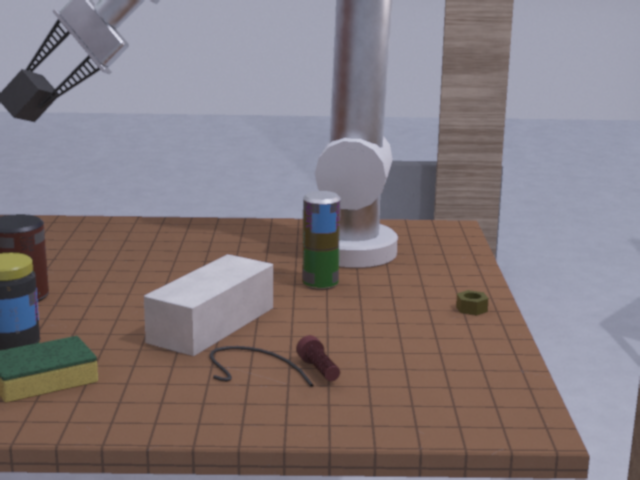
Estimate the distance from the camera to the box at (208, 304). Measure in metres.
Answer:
1.26
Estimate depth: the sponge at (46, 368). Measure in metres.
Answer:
1.15
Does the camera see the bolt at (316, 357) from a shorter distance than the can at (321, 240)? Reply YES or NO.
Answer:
YES
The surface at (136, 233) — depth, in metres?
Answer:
1.70
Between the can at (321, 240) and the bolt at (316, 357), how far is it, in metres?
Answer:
0.27
